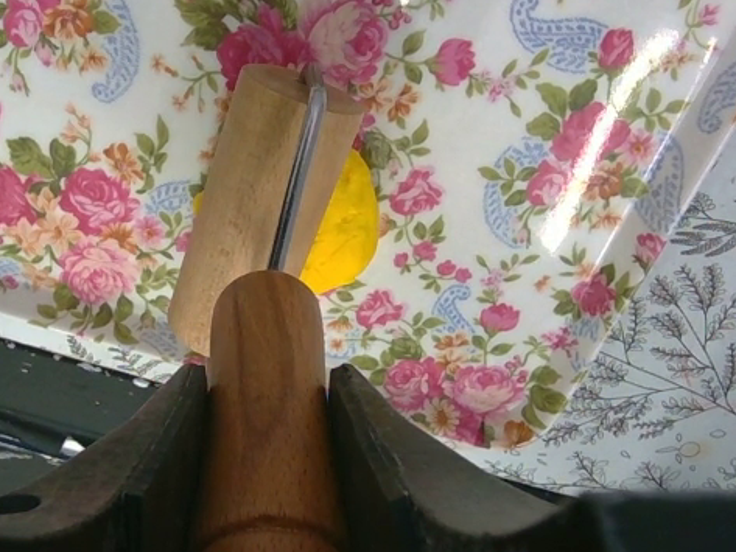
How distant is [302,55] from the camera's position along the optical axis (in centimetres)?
24.0

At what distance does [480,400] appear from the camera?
1.022 feet

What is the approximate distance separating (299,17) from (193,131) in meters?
0.057

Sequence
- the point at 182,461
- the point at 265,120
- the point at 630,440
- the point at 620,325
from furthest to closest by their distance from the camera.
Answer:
the point at 630,440 > the point at 620,325 > the point at 265,120 > the point at 182,461

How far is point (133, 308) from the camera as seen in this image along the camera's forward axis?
0.936 ft

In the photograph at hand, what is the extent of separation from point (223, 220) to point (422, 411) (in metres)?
0.146

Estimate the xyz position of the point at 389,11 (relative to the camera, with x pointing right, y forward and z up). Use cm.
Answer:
(0.6, 23.4, 9.0)

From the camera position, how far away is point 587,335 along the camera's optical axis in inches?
11.65

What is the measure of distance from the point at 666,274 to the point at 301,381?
205mm

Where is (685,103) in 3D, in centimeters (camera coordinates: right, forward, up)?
(11.0, 25.4, 6.0)

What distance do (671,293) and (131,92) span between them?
0.228 m

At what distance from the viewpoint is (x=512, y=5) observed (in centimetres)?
23.5

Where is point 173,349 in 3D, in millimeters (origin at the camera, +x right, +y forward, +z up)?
(-88, 294, -33)

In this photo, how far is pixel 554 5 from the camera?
0.775ft

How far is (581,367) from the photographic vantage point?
0.303 meters

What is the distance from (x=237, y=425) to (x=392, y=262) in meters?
0.166

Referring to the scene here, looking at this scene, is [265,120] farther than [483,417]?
No

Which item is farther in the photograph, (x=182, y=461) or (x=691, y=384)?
(x=691, y=384)

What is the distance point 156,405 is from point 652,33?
211mm

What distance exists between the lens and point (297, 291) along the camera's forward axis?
0.554 ft

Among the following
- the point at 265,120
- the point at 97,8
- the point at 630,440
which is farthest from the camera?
the point at 630,440

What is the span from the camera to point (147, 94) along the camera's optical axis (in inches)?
9.59

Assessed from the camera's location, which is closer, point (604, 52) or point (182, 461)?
point (182, 461)
